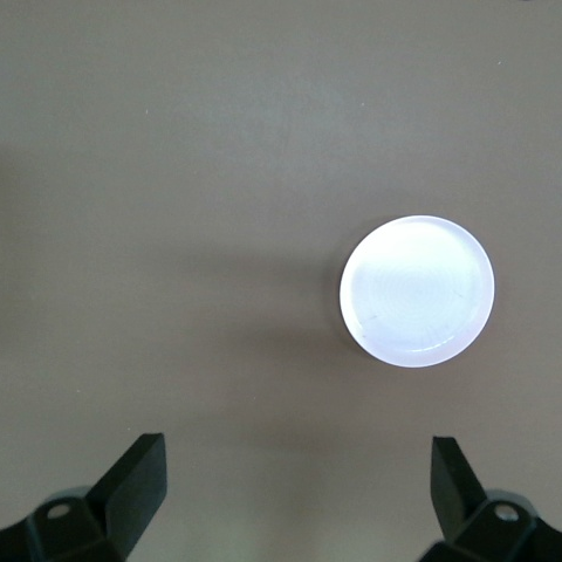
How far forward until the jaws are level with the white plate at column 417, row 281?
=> 15.3 in.
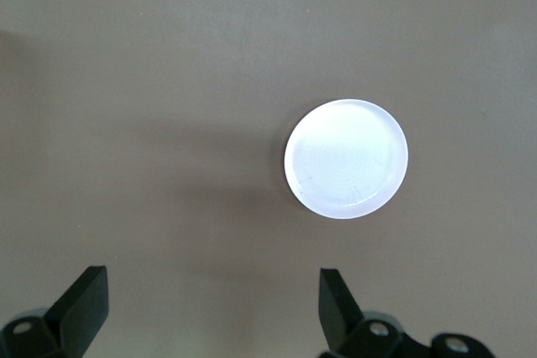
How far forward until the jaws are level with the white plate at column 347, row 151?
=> 15.4 in.
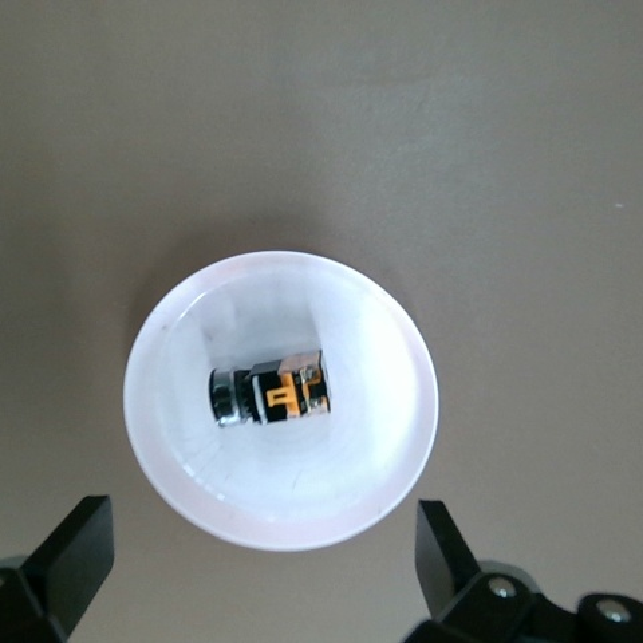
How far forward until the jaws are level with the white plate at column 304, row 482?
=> 6.3 in.
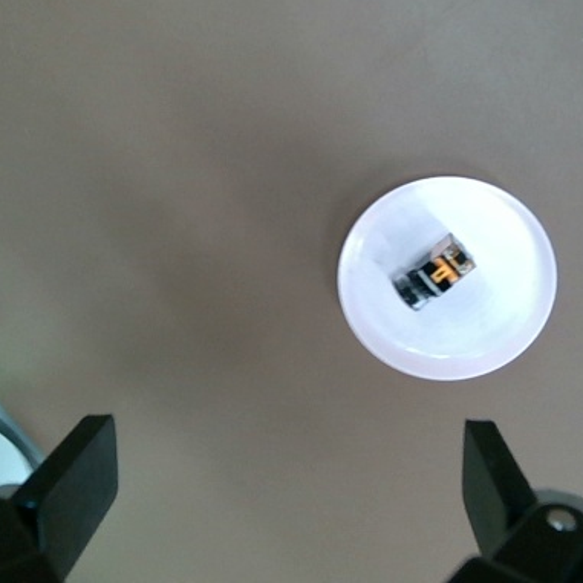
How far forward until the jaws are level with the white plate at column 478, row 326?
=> 14.1 in.
